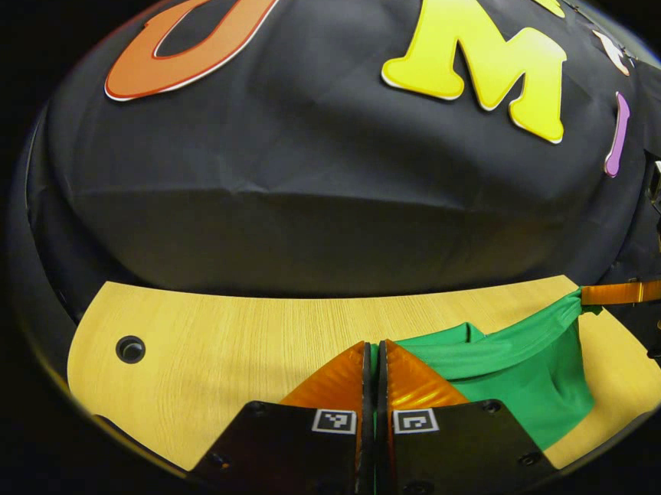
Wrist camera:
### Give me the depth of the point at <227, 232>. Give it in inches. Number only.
11.2

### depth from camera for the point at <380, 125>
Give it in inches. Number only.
9.3

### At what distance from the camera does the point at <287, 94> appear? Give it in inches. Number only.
8.2

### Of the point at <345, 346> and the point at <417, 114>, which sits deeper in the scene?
point at <345, 346>

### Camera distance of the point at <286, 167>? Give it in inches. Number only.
9.9

